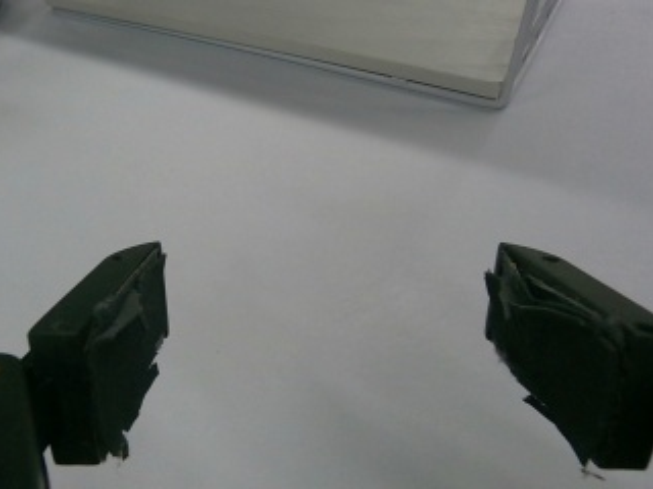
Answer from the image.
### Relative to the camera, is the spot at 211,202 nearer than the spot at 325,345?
no

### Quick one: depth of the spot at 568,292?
around 7.8 centimeters

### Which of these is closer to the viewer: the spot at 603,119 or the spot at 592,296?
the spot at 592,296

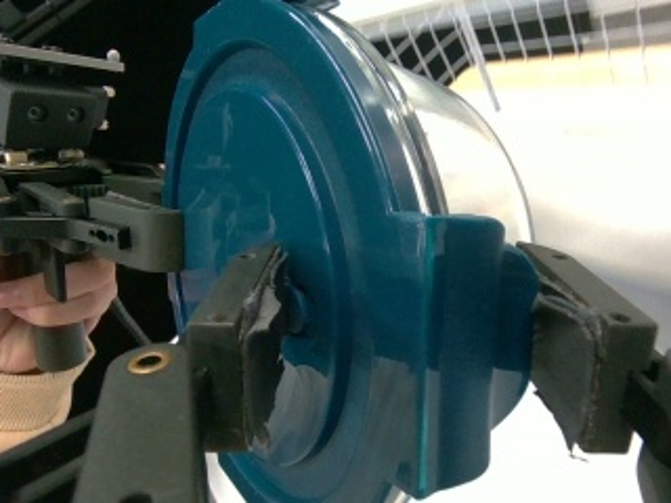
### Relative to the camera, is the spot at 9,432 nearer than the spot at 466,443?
no

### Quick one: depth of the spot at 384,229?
around 7.9 centimeters

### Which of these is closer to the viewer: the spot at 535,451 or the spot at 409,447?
the spot at 409,447

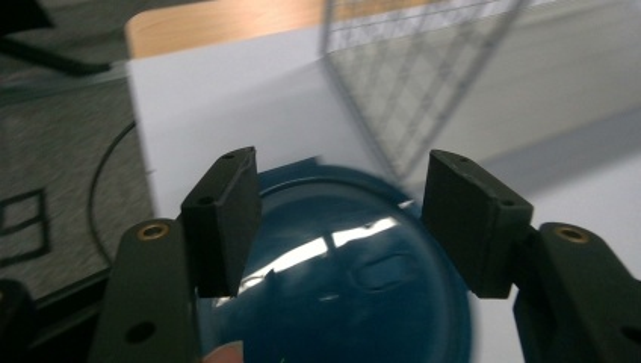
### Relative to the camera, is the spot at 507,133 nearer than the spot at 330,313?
no

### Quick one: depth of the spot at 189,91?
around 29.1 centimeters

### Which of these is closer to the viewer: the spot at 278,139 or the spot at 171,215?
the spot at 171,215

